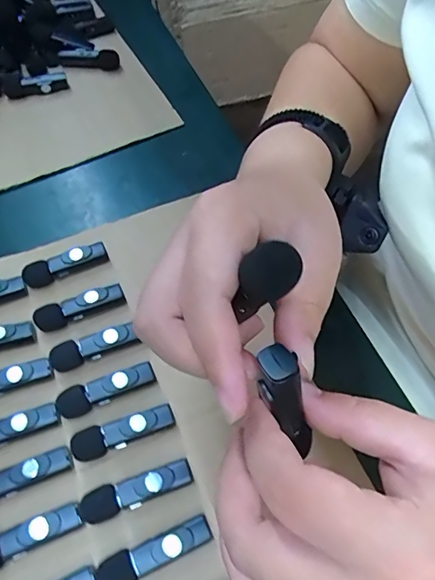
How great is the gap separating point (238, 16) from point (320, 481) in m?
0.70

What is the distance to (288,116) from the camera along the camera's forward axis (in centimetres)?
28.6

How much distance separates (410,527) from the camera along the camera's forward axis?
140mm

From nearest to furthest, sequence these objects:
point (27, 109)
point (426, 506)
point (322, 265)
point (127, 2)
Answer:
1. point (426, 506)
2. point (322, 265)
3. point (27, 109)
4. point (127, 2)

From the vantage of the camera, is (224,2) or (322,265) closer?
(322,265)

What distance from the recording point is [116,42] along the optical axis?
518 millimetres

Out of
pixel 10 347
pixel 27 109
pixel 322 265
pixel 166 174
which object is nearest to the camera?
pixel 322 265

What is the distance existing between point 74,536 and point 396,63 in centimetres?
37.8

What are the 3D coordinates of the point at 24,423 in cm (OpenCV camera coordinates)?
(-12.1, 8.4, 29.2)

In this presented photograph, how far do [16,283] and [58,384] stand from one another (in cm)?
8.6

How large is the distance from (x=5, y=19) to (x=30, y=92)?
3.14 inches

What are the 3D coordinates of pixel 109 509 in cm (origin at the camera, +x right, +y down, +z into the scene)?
(-6.3, 12.8, 27.2)

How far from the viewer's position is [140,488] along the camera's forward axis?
0.899ft

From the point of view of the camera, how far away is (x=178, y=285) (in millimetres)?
179

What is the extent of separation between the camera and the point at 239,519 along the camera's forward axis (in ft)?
0.54

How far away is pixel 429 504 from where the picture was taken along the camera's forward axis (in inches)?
5.76

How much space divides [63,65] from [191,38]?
0.840 feet

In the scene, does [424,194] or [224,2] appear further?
[224,2]

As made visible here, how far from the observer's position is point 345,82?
1.128 ft

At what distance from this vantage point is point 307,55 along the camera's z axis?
35.9 centimetres

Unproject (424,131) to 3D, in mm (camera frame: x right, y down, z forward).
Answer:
(103, -78, 232)

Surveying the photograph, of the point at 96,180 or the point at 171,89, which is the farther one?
the point at 171,89

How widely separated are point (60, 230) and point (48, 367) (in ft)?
0.42
